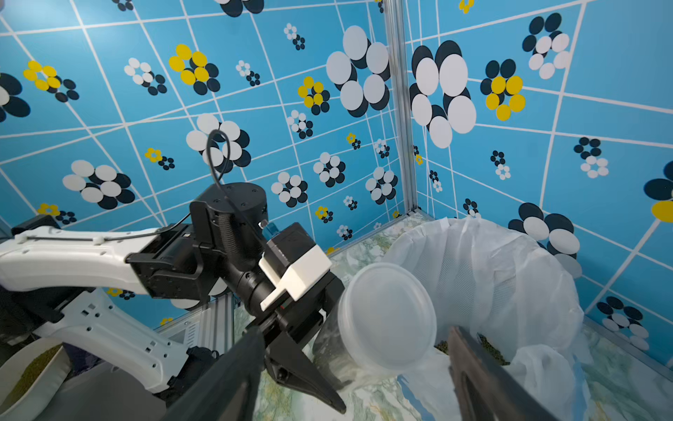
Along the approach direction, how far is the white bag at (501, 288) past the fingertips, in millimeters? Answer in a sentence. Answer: Depth-wise, along the approach, the white bag at (501, 288) lies in front of the fingers by 237 millimeters.
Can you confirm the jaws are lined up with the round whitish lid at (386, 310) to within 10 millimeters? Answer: no
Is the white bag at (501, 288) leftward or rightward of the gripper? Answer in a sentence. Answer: To line up with the white bag at (501, 288), the gripper must shift right.
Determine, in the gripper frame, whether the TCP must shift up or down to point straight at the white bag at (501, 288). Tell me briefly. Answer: Go down.
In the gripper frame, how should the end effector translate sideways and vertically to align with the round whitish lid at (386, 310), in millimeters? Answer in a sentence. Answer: It's 20 millimeters to the right and 21 millimeters down in the gripper's frame.
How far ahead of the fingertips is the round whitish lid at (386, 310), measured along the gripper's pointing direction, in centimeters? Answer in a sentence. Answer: Ignoring sideways offset, the round whitish lid at (386, 310) is ahead of the fingertips along the approach axis by 3.2 centimeters.
